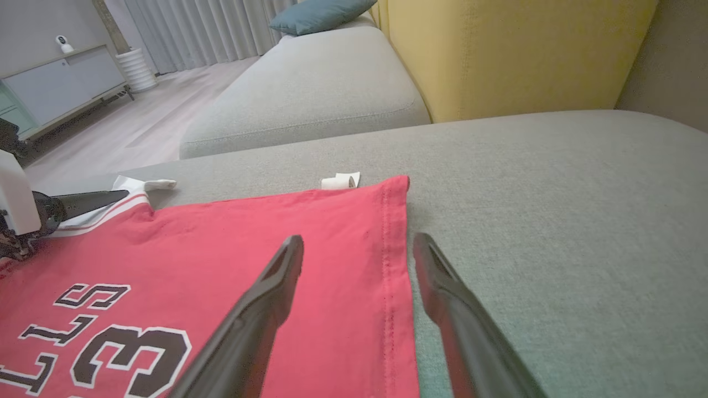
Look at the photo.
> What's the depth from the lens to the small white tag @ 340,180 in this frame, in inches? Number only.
10.1
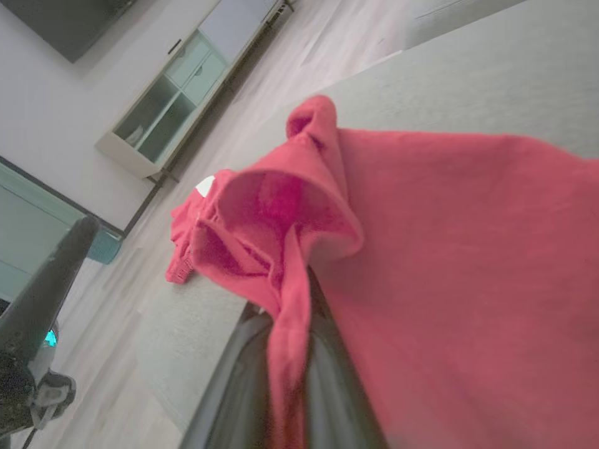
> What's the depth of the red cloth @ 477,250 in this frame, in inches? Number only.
5.1
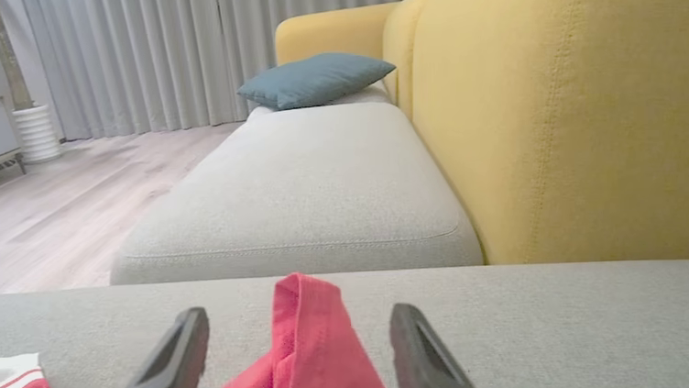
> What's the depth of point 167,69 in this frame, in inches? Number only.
147.0
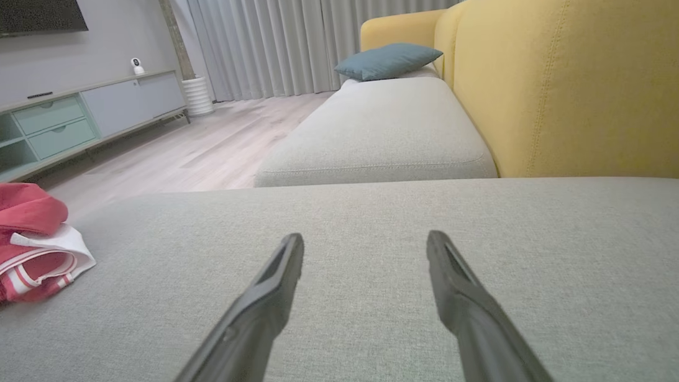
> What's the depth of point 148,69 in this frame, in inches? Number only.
120.8
